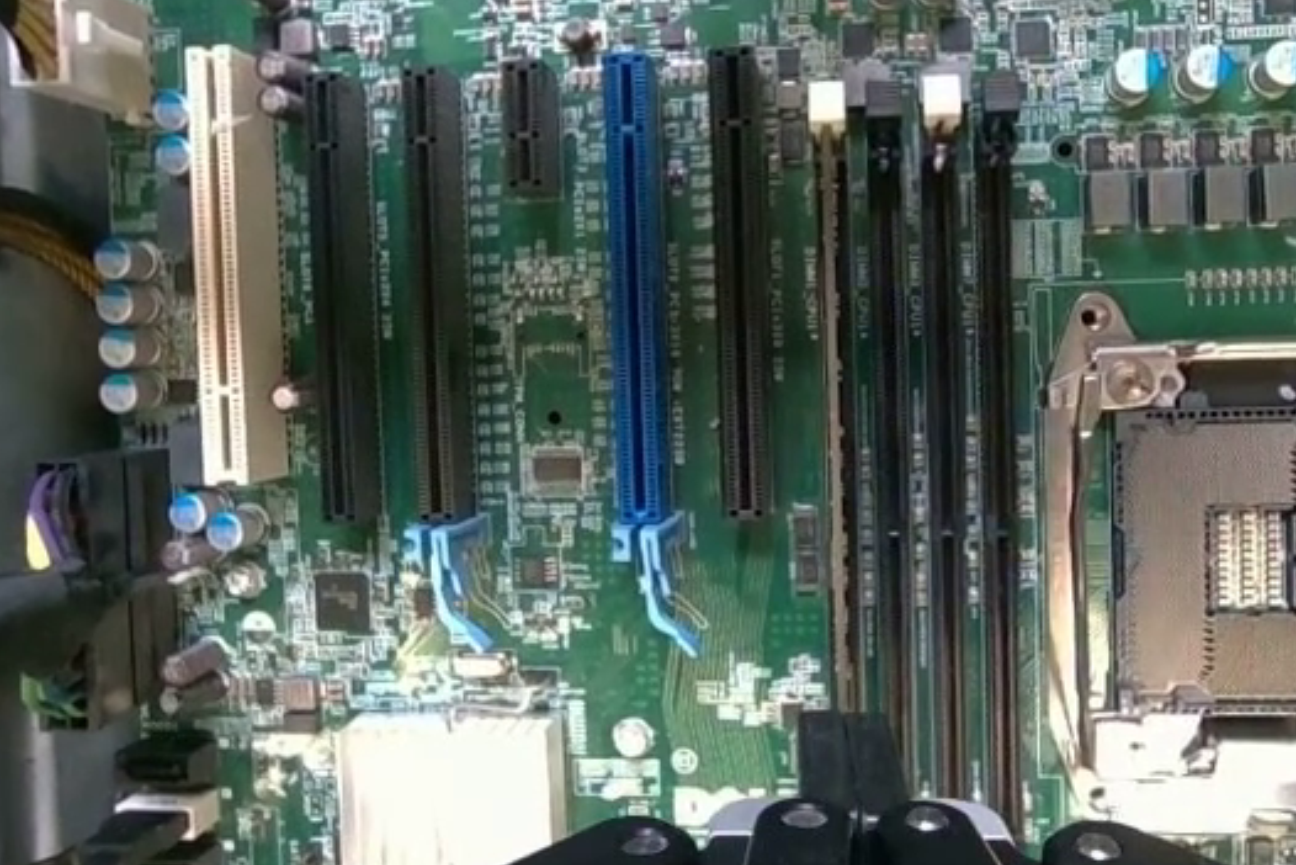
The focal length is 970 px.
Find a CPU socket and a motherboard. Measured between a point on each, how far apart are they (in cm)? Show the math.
CPU socket: pixel (1252, 543), depth ≈ 18.5 cm
Motherboard: pixel (570, 390), depth ≈ 19.9 cm
Offset in the image plane ≈ 13.7 cm
Depth offset = 19.9 - 18.5 = 1.4 cm
Straight-line distance = √(offset in the image plane² + depth offset²) = √(13.7² + 1.4²) = 13.8 cm
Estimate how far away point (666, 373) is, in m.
0.196
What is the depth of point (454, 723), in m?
0.196
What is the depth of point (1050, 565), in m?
0.189
